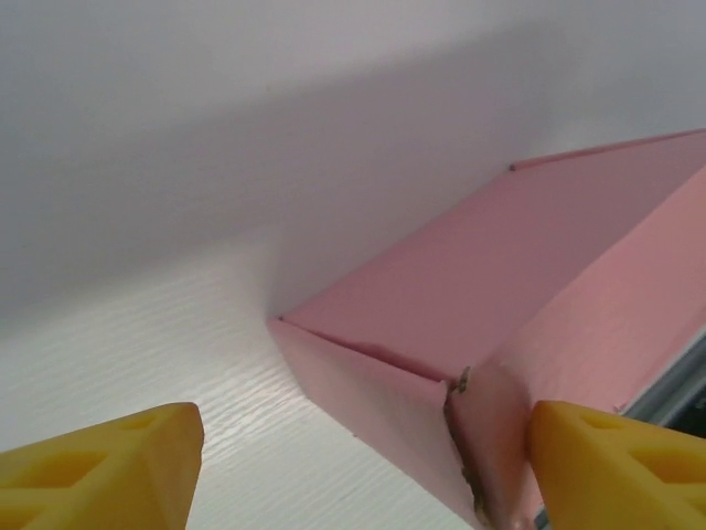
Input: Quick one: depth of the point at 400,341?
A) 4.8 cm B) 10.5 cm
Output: B
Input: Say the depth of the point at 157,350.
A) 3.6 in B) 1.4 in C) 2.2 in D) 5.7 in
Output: D
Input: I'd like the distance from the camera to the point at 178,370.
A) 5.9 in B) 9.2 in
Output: A
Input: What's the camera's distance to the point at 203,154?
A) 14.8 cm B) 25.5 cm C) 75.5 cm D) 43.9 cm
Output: A
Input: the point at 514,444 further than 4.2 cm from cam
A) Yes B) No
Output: A
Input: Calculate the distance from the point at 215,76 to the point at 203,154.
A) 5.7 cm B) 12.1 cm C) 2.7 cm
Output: C
